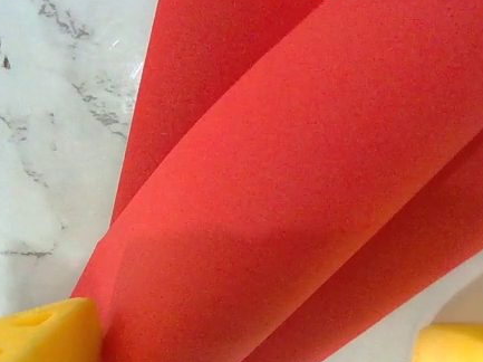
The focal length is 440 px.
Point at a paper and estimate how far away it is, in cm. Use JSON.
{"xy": [338, 125], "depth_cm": 6.0}
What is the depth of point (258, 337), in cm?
7.8
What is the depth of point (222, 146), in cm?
6.8
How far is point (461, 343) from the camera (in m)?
0.077
